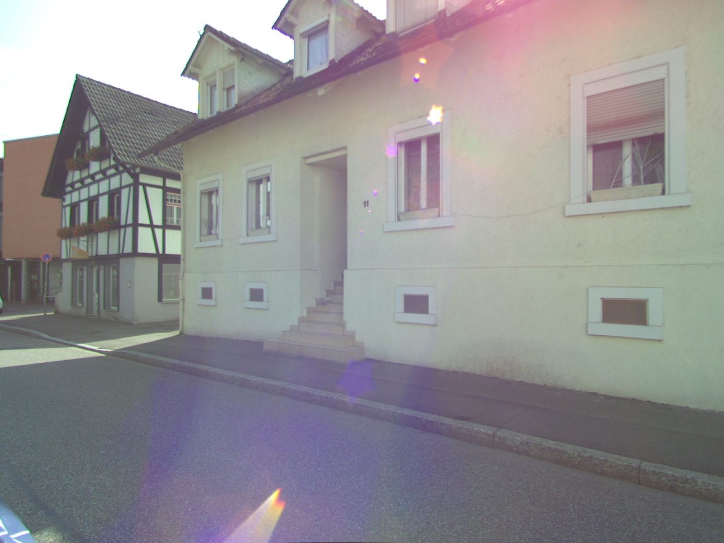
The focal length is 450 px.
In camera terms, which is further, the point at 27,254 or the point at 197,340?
the point at 27,254

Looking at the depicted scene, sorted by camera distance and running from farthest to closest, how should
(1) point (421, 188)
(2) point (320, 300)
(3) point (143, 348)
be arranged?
(3) point (143, 348) > (2) point (320, 300) > (1) point (421, 188)

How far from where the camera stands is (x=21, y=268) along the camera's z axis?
111ft

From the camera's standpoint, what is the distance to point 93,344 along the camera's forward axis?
11.7 meters

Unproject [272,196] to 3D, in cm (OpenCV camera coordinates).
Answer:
(-219, -179, 1092)

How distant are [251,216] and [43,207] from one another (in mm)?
24660

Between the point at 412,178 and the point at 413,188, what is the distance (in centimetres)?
20

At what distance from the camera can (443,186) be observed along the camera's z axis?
7391 millimetres

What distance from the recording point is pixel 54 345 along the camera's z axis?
12.1 m

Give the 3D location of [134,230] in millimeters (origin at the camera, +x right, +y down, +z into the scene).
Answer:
(-7827, -1380, 15177)

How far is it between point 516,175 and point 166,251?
43.6ft

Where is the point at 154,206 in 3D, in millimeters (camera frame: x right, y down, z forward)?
(-7394, -2248, 15721)

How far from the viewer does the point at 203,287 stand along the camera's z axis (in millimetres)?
11683

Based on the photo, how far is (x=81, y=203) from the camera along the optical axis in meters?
18.5

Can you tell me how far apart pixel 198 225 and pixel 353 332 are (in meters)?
6.05

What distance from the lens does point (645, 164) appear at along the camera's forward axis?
6.06 m

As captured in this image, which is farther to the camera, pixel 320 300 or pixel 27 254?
pixel 27 254

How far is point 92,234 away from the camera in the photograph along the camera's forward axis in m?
17.1

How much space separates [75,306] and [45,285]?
607 inches

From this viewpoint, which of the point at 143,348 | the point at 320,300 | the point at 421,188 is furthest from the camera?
the point at 143,348

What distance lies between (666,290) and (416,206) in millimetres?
4194

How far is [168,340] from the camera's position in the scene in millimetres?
12046

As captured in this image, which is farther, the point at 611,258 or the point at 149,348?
the point at 149,348
